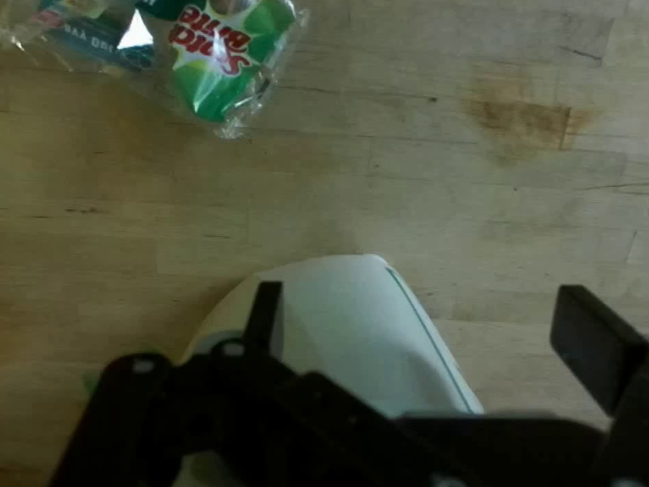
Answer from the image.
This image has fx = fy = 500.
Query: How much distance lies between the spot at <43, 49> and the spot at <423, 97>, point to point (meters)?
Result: 0.202 meters
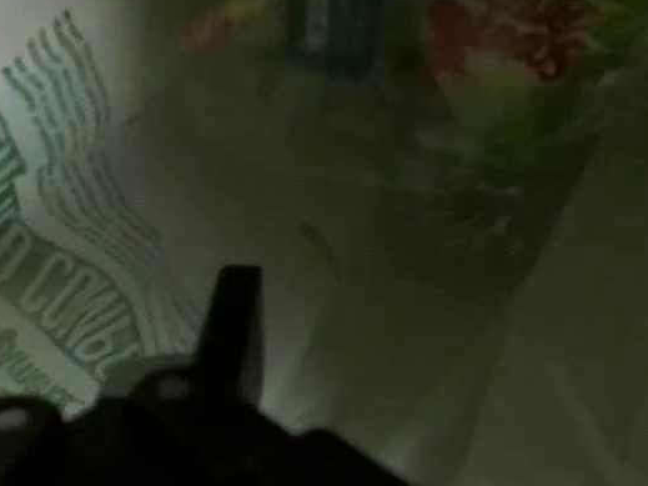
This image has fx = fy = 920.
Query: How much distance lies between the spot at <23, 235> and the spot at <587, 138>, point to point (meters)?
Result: 0.153 meters
